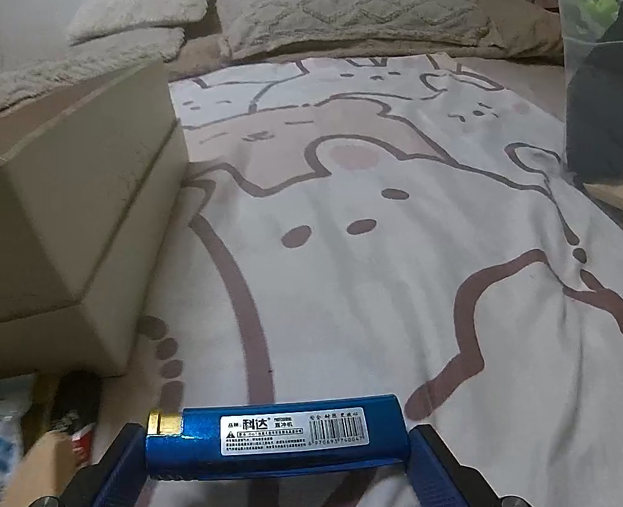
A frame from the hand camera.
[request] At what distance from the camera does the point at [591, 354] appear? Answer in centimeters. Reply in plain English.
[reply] About 13.9 centimetres.
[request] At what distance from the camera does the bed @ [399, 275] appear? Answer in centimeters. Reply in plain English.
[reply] About 19.4 centimetres.
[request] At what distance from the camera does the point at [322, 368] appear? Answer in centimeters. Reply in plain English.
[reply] About 15.2 centimetres.
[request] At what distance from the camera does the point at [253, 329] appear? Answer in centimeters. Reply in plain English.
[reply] About 17.5 centimetres.
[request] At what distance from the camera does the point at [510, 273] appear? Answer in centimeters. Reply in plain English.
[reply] About 18.7 centimetres.
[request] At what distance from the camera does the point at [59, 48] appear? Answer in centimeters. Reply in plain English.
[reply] About 75.1 centimetres.
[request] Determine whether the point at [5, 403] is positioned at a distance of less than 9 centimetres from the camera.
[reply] no
